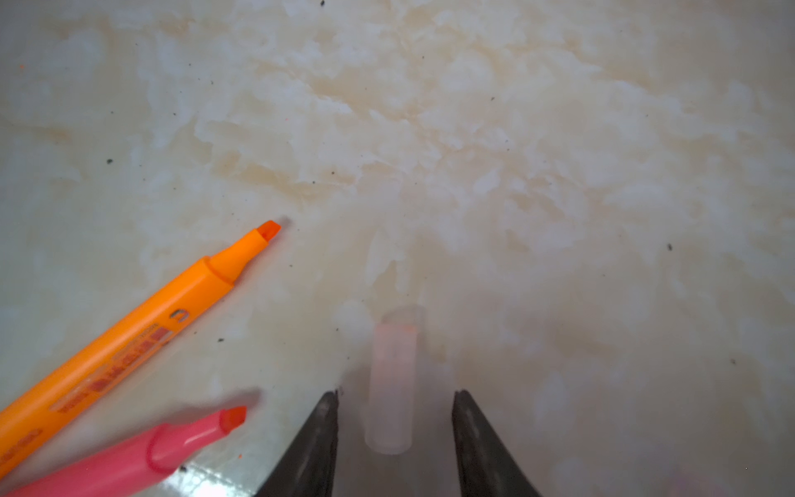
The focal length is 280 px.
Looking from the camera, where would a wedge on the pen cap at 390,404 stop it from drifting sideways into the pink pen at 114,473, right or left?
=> Left.
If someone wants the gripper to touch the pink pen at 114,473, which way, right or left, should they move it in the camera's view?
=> Left.
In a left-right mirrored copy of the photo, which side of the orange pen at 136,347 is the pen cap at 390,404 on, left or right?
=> Left.
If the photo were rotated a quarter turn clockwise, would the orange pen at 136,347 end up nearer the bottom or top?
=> Top.
